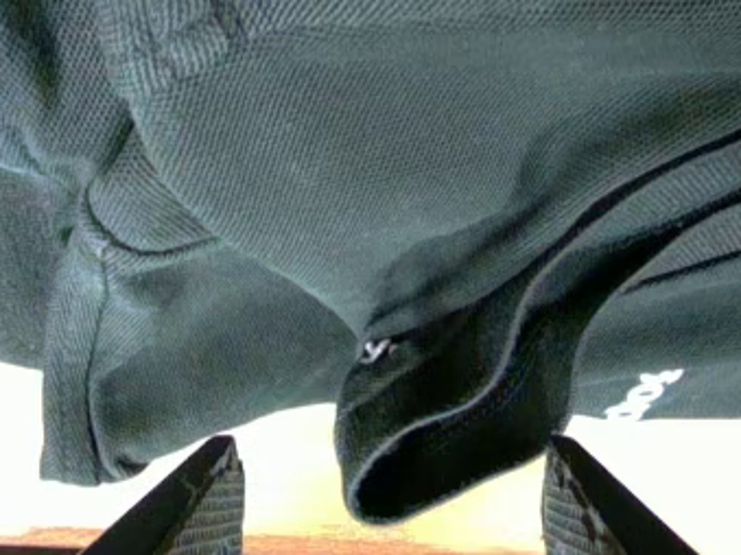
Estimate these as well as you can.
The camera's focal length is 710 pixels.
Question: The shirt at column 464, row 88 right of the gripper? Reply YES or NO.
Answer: YES

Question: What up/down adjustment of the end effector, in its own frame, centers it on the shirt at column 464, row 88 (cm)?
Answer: up 4.4 centimetres

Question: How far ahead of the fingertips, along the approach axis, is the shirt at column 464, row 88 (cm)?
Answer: 3.1 centimetres

